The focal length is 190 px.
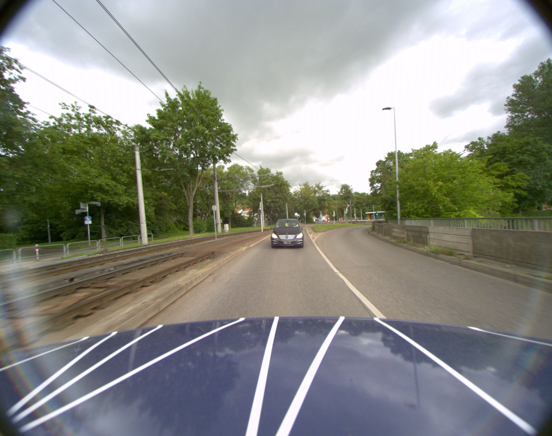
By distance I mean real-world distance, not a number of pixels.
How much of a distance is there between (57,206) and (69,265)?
1529 centimetres

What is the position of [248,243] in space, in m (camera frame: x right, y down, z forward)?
(-1.93, 1.57, 13.09)

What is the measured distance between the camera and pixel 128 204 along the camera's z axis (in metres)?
19.0

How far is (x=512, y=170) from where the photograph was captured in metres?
35.6

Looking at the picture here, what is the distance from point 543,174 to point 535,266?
5081 cm

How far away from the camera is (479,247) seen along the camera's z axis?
18.3ft

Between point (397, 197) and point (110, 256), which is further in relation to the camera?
point (397, 197)

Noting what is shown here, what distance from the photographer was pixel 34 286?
5.77m

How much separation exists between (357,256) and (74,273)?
36.7 ft

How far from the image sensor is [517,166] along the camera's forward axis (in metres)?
40.6

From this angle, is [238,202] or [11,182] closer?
[11,182]

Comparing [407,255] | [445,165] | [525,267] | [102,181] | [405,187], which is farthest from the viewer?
[102,181]

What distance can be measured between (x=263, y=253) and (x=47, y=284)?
748 cm

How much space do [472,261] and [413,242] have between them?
3.60 metres

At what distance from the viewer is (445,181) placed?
533 inches

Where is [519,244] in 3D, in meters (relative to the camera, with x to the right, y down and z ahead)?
(5.69, 0.58, 4.55)

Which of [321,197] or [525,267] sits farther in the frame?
[321,197]

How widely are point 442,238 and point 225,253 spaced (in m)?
8.76

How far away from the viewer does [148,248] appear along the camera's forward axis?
13.9 metres

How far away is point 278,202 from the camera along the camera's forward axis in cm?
4277

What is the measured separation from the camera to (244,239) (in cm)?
1577

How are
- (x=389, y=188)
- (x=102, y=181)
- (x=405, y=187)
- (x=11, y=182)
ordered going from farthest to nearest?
(x=389, y=188), (x=102, y=181), (x=405, y=187), (x=11, y=182)

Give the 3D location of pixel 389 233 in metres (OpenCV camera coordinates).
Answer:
(7.45, 0.91, 12.86)
